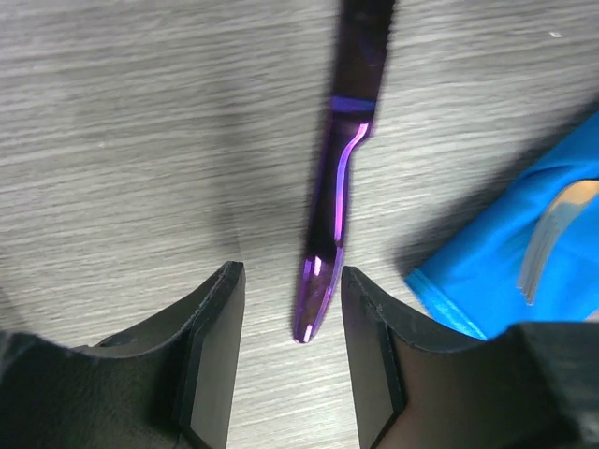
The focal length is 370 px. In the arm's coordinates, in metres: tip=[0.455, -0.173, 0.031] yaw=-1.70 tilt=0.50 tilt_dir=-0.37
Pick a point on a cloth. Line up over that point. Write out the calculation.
Cloth: at (464, 285)
Going straight down, the gripper lands at: (288, 256)
Gap right in the image ~ 0.072 m
Gap up in the image ~ -0.008 m
Image right, in the arm's axes = (cos(yaw), sin(yaw)) = (cos(-1.70), sin(-1.70)) = (-0.129, -0.992)
Image up, in the arm's axes = (-sin(yaw), cos(yaw)) = (0.992, -0.129)
Move = gap right * image right + gap up * image up = 0.072 * (-0.129, -0.992) + (-0.008) * (0.992, -0.129) = (-0.017, -0.070) m
New position = tip + move = (0.455, -0.173) + (-0.017, -0.070) = (0.438, -0.243) m
Length of the move = sqrt((-0.017)**2 + (-0.070)**2) = 0.072 m
Lined up before moving (within 0.02 m)? 0.072 >= 0.02, so no
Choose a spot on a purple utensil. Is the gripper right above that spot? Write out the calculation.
Purple utensil: at (365, 23)
Going straight down, the gripper lands at: (288, 256)
Gap right in the image ~ 0.028 m
Gap up in the image ~ 0.090 m
Image right, in the arm's axes = (cos(yaw), sin(yaw)) = (cos(-1.70), sin(-1.70)) = (-0.129, -0.992)
Image up, in the arm's axes = (-sin(yaw), cos(yaw)) = (0.992, -0.129)
Move = gap right * image right + gap up * image up = 0.028 * (-0.129, -0.992) + 0.090 * (0.992, -0.129) = (0.086, -0.039) m
New position = tip + move = (0.455, -0.173) + (0.086, -0.039) = (0.541, -0.212) m
Length of the move = sqrt(0.086**2 + (-0.039)**2) = 0.094 m
Lined up (within 0.02 m)? 0.094 >= 0.02, so no
